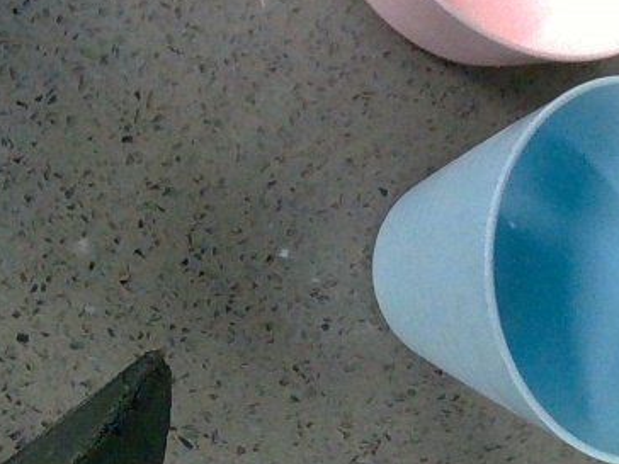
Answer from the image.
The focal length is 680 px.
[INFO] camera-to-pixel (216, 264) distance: 7.4 inches
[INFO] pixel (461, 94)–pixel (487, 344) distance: 4.5 inches
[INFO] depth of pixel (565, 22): 8.0 inches
